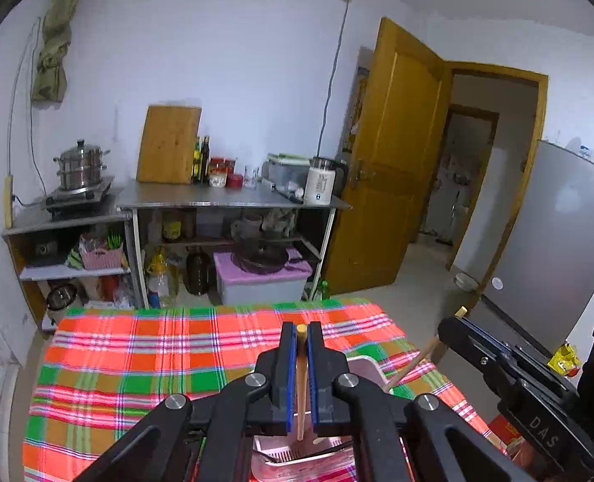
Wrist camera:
- Camera-to-pixel 214,56 range (millimeters)? Return JSON.
- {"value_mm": 1146}
- How much distance separates the camera from pixel 381,70 (millimeters)? Return JSON.
- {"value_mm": 1219}
- What's the camera depth reading for pixel 251,179 (millimeters)? Return JSON.
- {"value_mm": 1524}
